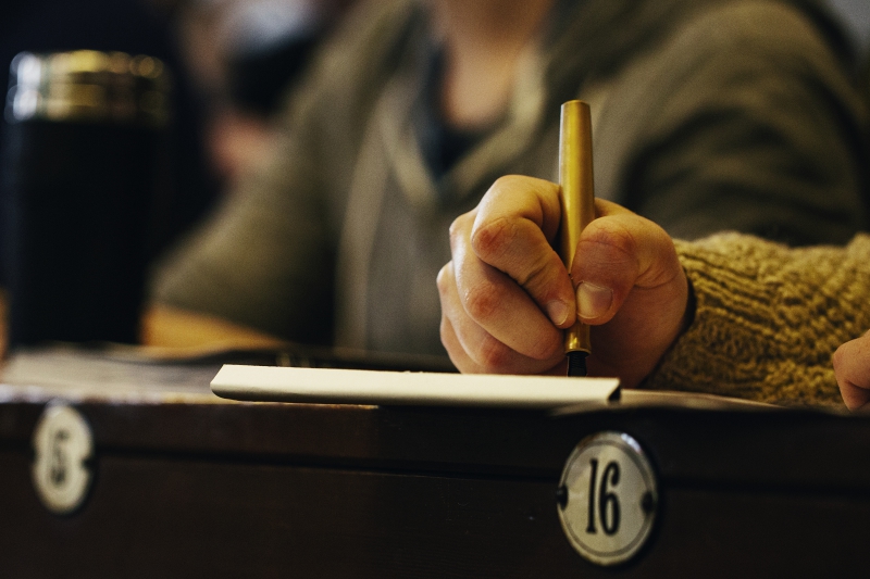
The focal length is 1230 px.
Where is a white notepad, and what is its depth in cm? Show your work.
Position in the image: (407, 387)
Edges: (211, 384), (616, 393)
Apparent size = √((616 - 211)² + (393 - 384)²) = 405 px
Real size ≈ 14.8 cm
Depth = focal length · real size / apparent size = 1230 · 14.8 / 405 = 44.9 cm
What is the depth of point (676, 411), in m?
0.415
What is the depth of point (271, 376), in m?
0.471
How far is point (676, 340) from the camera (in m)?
0.519
